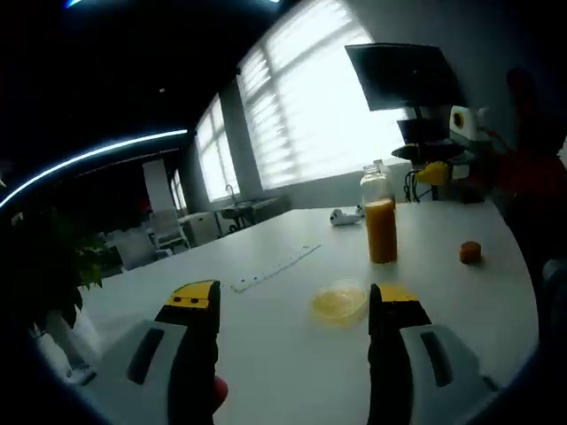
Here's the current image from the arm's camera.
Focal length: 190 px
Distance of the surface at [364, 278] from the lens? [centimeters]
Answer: 36.2 centimeters.
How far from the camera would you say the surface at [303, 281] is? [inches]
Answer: 17.0 inches.
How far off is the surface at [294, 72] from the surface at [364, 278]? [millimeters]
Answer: 1855 millimeters.
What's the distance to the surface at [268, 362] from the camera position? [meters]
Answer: 0.197 meters.
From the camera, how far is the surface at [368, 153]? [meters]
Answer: 1.268 meters.
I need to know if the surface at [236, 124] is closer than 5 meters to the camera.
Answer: Yes.
